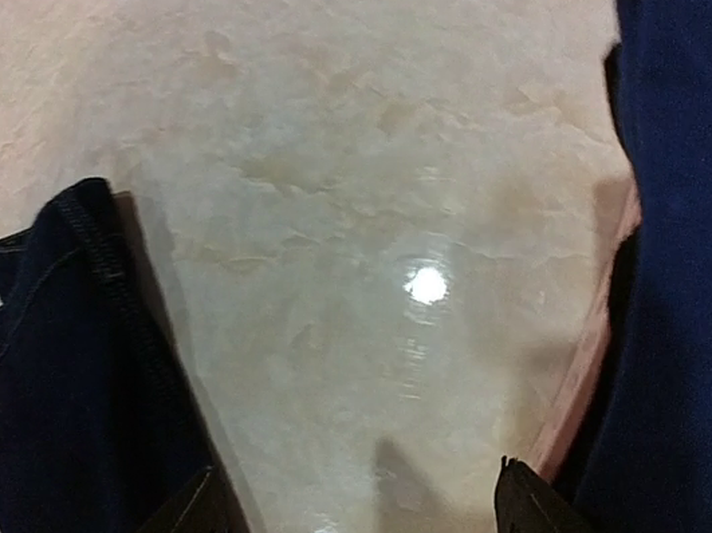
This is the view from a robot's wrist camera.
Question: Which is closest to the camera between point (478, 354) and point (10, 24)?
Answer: point (478, 354)

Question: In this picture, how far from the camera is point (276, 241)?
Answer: 8.7 inches

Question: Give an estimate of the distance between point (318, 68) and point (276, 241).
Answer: 3.8 inches

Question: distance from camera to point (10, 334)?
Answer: 8.5 inches

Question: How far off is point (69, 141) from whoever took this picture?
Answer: 11.2 inches

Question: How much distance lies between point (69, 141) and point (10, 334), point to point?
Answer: 5.9 inches

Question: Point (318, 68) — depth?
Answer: 9.1 inches

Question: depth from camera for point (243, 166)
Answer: 9.2 inches

